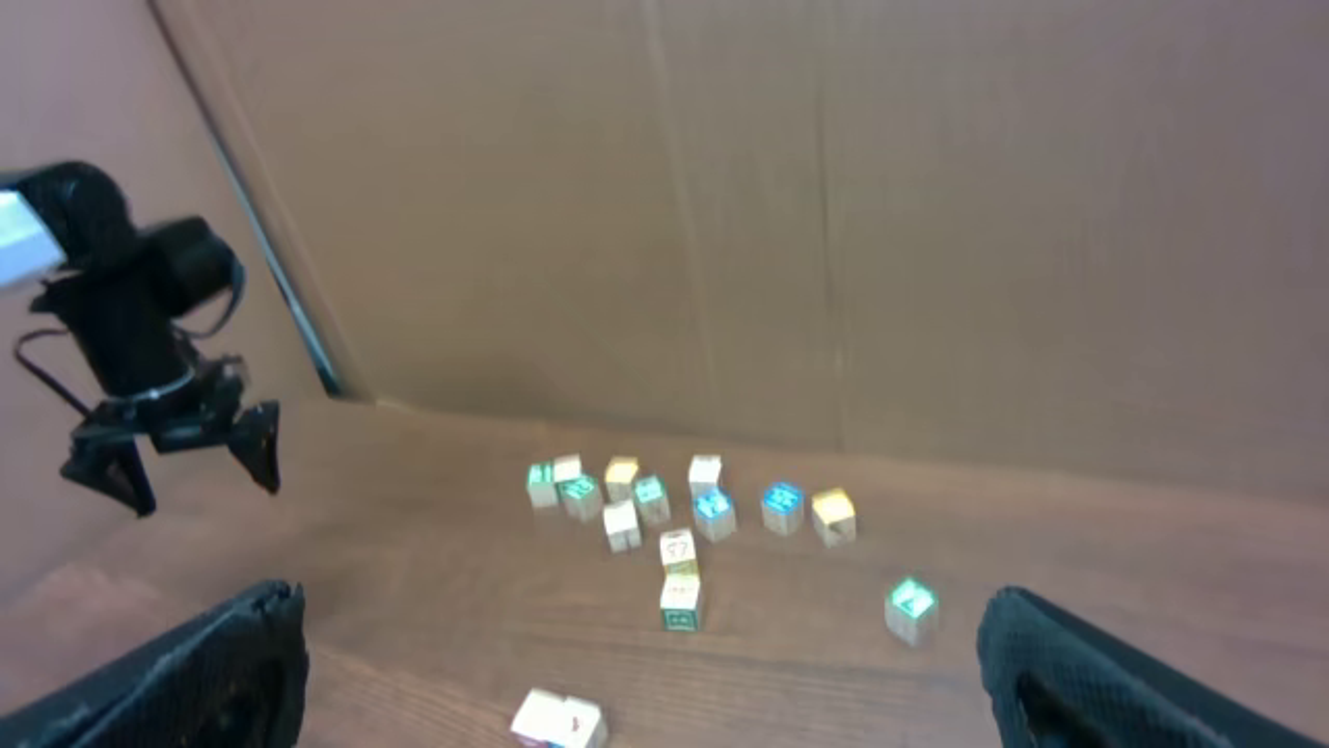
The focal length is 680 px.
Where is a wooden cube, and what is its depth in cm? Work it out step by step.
Position in the image: (781, 501)
Endpoints: (783, 483), (783, 535)
Apparent span = 535 - 483 = 52 px
Actual span: about 4.9 cm
Distance from the camera = focal length * actual span / apparent span = 680 * 4.9 / 52 = 64.1 cm
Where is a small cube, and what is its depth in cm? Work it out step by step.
Position in the image: (833, 508)
Endpoints: (827, 490), (840, 543)
Apparent span = sqrt((840 - 827)^2 + (543 - 490)^2) = 55 px
Actual span: about 4.9 cm
Distance from the camera = focal length * actual span / apparent span = 680 * 4.9 / 55 = 60.6 cm
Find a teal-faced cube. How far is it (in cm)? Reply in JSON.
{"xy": [584, 501], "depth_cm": 70.8}
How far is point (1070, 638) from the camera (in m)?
0.076
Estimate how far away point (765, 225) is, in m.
0.644
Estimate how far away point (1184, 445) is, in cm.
58.6
